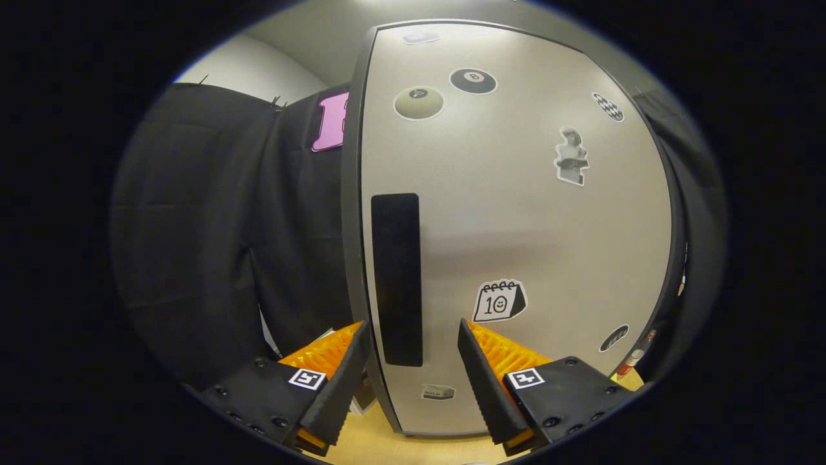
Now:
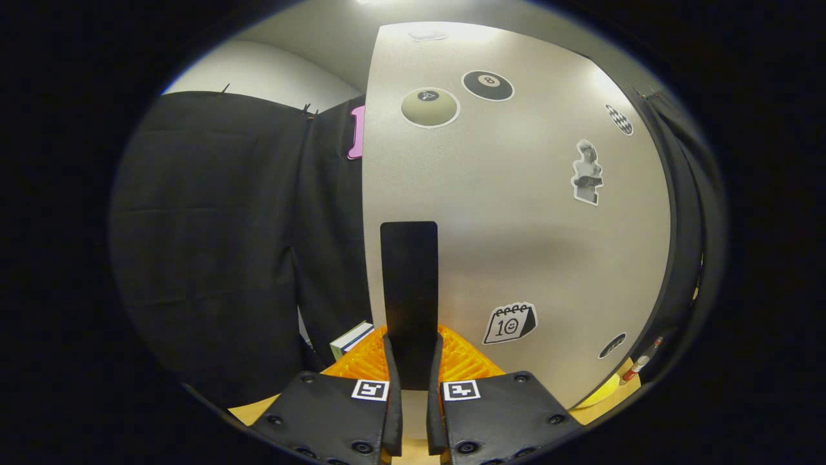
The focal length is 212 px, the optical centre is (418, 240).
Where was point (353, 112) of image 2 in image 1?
[322, 104]
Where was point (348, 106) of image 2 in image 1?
[317, 98]
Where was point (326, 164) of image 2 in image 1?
[289, 157]
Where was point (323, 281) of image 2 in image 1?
[283, 283]
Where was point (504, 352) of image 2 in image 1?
hidden
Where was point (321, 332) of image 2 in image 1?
[285, 340]
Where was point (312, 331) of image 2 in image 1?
[277, 339]
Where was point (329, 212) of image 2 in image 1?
[289, 209]
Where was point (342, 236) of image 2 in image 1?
[302, 234]
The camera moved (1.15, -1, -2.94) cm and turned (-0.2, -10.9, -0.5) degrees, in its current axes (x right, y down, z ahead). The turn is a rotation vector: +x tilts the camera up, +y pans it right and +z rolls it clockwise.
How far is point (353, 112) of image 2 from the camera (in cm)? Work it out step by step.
Same point in image 1: (322, 104)
Lens distortion: too large to triangulate
Depth ≈ 79.9 cm
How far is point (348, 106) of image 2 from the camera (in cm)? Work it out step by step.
Same point in image 1: (317, 98)
Lens distortion: too large to triangulate
Depth ≈ 81.8 cm
